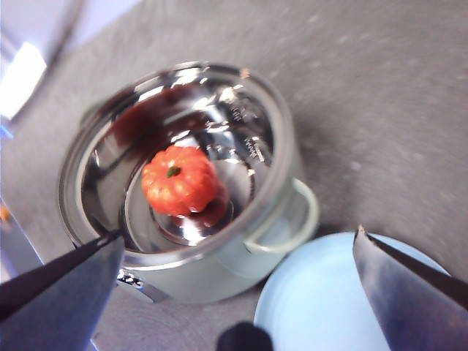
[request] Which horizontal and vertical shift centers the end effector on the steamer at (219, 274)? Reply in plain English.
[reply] 0.017 m to the left and 0.112 m down should do it.
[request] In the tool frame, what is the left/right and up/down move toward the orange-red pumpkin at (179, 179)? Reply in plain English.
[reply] To center the orange-red pumpkin at (179, 179) on the tool axis, the gripper moves 0.060 m to the left and 0.051 m down.
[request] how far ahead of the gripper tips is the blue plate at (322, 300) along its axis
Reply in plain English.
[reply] Approx. 0.153 m.
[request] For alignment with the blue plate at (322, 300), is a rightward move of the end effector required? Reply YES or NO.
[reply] YES
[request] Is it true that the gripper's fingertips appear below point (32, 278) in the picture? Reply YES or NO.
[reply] NO.
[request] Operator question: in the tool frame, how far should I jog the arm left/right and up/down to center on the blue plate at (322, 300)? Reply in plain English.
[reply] The in-plane displacement from the gripper axis to the blue plate at (322, 300) amounts to 0.084 m to the right and 0.170 m down.
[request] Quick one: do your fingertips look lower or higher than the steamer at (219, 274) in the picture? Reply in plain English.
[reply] In the picture, the fingertips appear higher than the steamer at (219, 274).
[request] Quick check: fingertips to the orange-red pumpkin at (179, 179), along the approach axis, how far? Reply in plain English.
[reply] Roughly 0.190 m.
